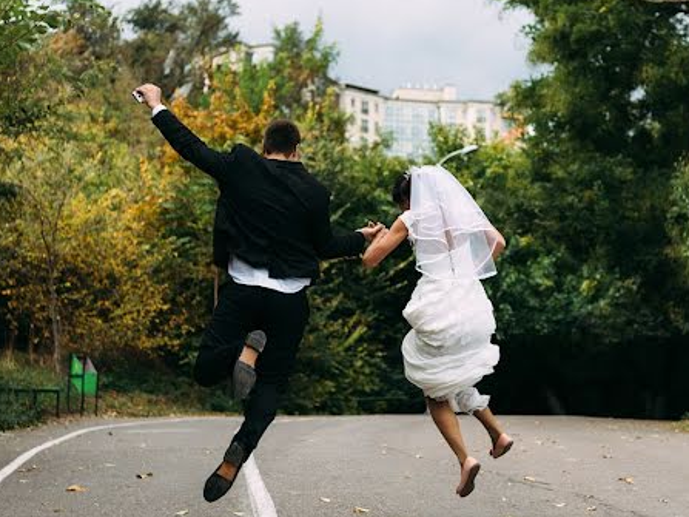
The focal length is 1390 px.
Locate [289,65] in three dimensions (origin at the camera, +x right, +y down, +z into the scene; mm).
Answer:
(-2487, -8663, 62413)

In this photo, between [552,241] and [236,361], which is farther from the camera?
[552,241]

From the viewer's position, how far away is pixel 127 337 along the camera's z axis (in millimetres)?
35113

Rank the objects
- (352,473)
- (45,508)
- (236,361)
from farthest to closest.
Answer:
(352,473)
(45,508)
(236,361)

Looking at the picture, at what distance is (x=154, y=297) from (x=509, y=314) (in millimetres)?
13051

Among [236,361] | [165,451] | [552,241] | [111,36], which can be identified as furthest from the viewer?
[111,36]

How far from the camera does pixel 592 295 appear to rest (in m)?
42.7

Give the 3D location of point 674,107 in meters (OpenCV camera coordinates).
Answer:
(7.93, -3.63, 32.95)

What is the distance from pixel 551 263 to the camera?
4212cm

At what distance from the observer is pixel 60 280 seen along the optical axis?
1378 inches

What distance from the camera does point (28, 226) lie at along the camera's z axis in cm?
3328

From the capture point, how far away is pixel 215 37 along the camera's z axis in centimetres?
6237

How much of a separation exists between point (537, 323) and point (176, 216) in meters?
12.8

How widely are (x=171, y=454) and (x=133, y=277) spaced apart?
69.3 ft

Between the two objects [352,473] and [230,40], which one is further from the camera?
[230,40]

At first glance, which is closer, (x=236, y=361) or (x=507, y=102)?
(x=236, y=361)

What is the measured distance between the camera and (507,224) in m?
34.4

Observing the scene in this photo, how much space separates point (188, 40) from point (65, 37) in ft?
40.7

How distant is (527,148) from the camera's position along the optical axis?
35694mm

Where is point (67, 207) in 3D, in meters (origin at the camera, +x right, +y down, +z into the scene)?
(-6.61, -1.22, 33.48)

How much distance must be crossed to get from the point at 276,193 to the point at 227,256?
19.0 inches

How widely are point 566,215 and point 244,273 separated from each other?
2566 centimetres

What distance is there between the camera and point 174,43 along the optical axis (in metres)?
62.3
